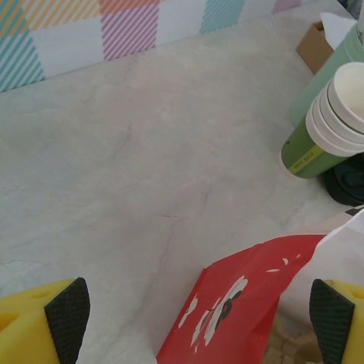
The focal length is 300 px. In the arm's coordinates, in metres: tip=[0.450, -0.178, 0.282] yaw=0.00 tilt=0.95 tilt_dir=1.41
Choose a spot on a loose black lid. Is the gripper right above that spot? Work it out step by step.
Loose black lid: at (357, 178)
Spot straight below the gripper: (146, 324)
Gap right in the picture ≈ 0.293 m
Gap up in the picture ≈ 0.192 m
Picture right, in the arm's axes = (cos(yaw), sin(yaw)) = (cos(0.00), sin(0.00)) = (1.000, 0.000)
Picture up, in the arm's axes = (-sin(yaw), cos(yaw)) = (0.000, 1.000)
Move = gap right × picture right + gap up × picture up = 0.293 × (1.000, 0.000) + 0.192 × (0.000, 1.000) = (0.293, 0.192) m
Target = tip + move = (0.450, -0.178) + (0.293, 0.192) = (0.743, 0.014) m
Distance to move = √(0.293² + 0.192²) = 0.350 m
Lined up (within 0.02 m)? 0.350 ≥ 0.02, so no
